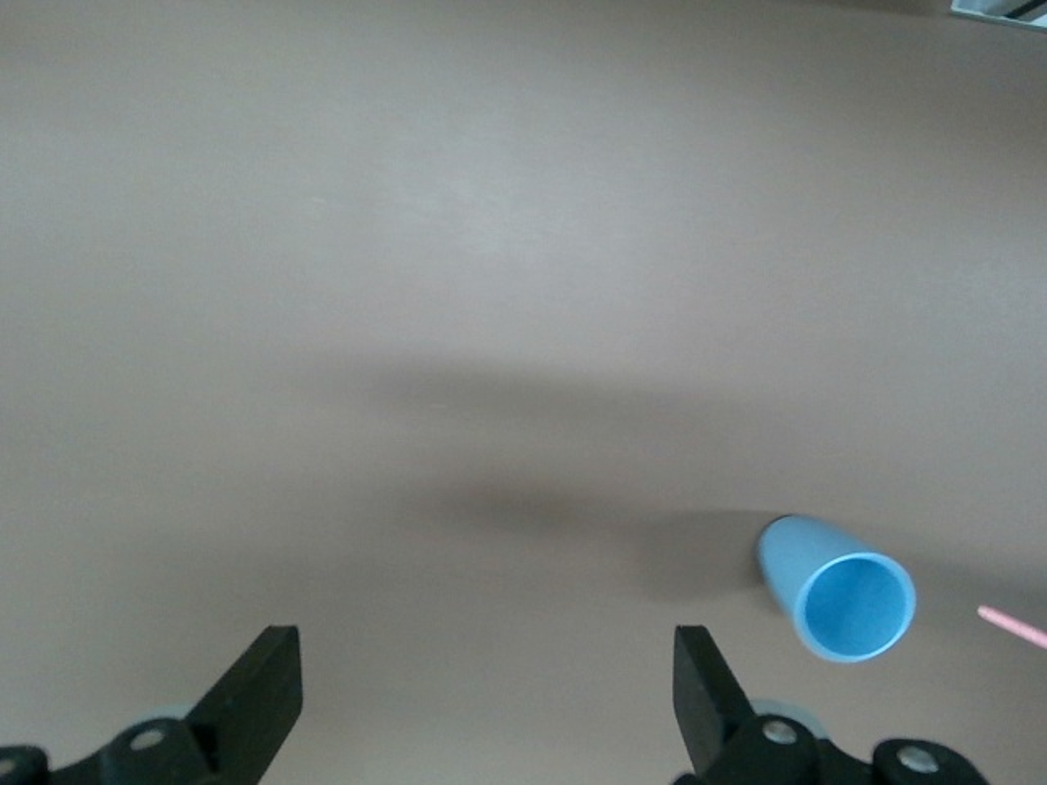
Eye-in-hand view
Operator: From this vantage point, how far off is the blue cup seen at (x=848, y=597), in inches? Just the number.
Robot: 18.7
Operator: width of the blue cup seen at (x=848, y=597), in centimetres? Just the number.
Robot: 7.9
